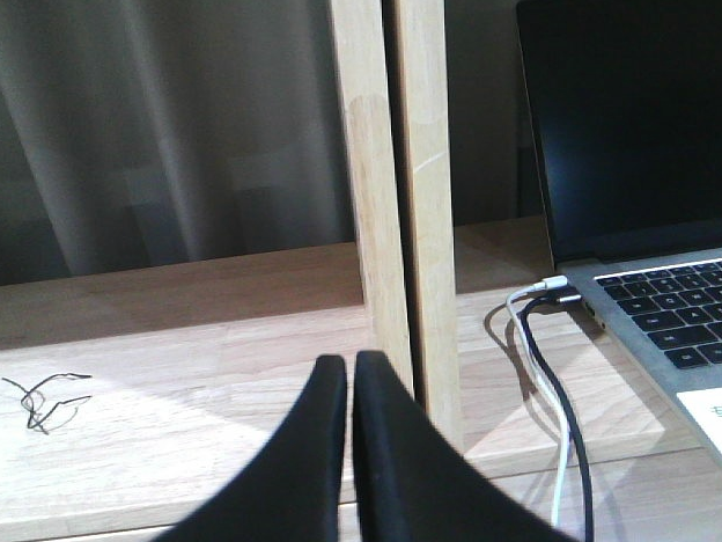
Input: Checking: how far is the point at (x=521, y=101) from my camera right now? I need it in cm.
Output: 59.9 cm
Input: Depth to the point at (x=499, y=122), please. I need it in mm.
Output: 611 mm
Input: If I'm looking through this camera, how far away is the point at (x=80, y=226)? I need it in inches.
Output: 24.5 in
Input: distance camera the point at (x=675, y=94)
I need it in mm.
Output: 463 mm
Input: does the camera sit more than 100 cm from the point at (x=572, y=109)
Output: No
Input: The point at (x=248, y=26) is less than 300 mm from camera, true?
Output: No
